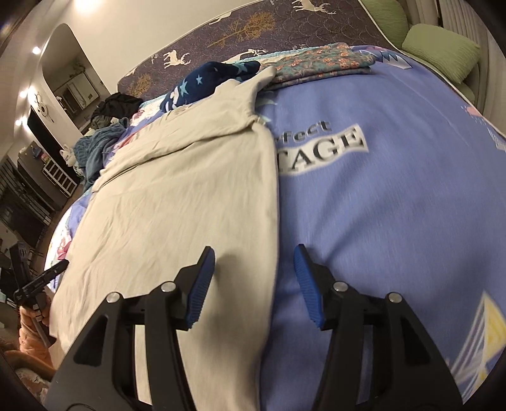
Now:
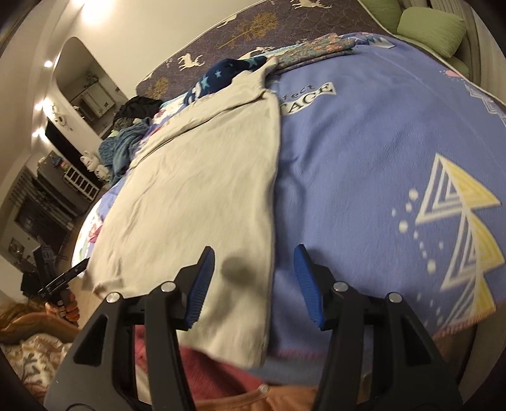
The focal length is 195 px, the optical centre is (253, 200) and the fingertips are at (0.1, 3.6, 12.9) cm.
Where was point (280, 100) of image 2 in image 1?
[277, 139]
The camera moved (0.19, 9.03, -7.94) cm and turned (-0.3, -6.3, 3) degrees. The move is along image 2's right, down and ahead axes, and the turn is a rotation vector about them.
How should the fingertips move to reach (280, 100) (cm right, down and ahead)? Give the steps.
Same point in image 1: (277, 139)
Lens distortion: too large to triangulate
Depth: about 27.7 cm
Right of the camera: about 4.3 cm
Down from the camera: about -15.9 cm
From the fingertips = (right, down, depth) - fingertips = (4.3, -15.9, 27.7) - (0.1, 3.6, 12.9) = (4.2, -19.5, 14.8) cm
Would closing now pinch that exact spot? no
